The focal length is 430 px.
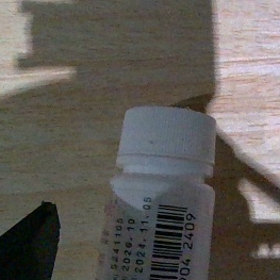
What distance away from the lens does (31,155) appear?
0.14 metres

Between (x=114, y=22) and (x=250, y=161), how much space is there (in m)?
0.06

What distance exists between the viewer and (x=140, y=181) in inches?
3.89

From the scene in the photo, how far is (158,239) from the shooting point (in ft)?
0.31

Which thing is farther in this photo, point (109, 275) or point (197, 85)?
point (197, 85)

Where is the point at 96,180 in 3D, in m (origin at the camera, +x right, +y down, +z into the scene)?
(-0.013, 0.012, 0.132)

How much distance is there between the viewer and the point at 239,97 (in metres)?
0.13

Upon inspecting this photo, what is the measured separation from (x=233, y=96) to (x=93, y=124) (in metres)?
0.04

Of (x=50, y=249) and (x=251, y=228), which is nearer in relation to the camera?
(x=50, y=249)

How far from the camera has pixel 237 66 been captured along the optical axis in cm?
13.1

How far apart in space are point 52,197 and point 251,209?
0.196 feet

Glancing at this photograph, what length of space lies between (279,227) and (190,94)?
4.8 centimetres

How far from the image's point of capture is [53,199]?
133mm

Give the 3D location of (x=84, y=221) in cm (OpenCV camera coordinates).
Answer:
(-1.6, 2.4, 13.0)

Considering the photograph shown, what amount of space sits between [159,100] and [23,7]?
56 millimetres

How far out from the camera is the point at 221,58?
0.13 m

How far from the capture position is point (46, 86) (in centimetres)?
13.9

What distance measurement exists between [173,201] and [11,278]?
1.42 inches

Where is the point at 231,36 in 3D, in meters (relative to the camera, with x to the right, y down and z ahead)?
(0.030, -0.033, 0.134)

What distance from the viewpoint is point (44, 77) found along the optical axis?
0.14 m
